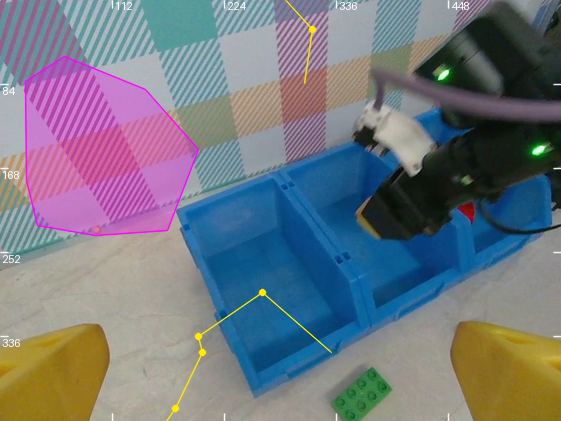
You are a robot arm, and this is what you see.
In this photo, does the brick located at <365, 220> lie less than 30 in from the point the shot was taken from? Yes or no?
Yes.
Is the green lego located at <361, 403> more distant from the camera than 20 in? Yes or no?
No.
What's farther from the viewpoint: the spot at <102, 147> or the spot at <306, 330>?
spot at <102, 147>
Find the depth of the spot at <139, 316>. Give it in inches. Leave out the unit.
19.1
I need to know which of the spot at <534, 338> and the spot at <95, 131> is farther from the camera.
spot at <95, 131>
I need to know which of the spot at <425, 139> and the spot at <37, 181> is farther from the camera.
spot at <37, 181>
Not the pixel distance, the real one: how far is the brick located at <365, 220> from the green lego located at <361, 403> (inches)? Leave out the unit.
8.0
